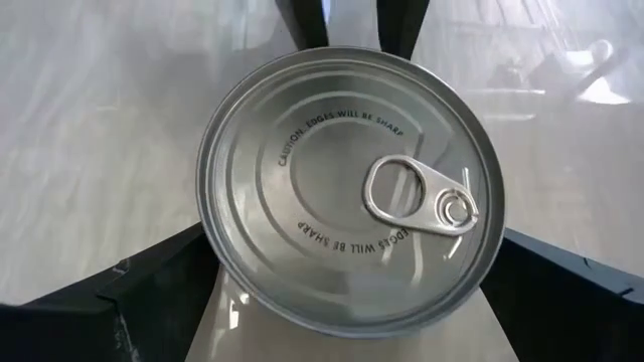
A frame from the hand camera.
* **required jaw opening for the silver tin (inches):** 3.0
